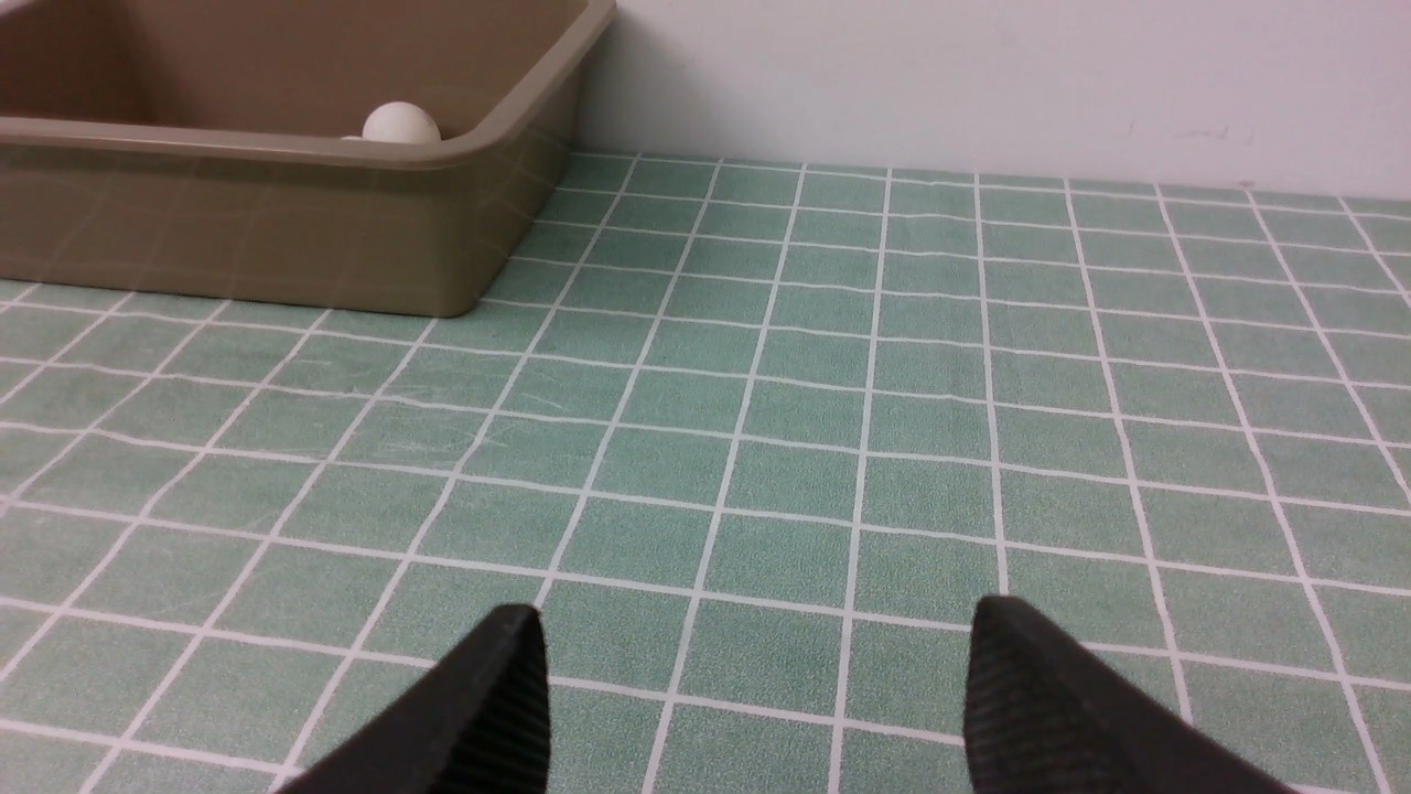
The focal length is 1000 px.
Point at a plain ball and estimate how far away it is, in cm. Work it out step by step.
Position in the image: (399, 122)
Edge pixels: (366, 120), (435, 124)
Size in pixels = sqrt((435 - 366)^2 + (124 - 120)^2) = 69 px
Real size ≈ 3.5 cm
Depth = focal length * real size / size in pixels = 1000 * 3.5 / 69 = 50.7 cm
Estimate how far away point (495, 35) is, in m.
0.541
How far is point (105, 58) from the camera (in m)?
0.554
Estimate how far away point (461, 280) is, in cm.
42.9
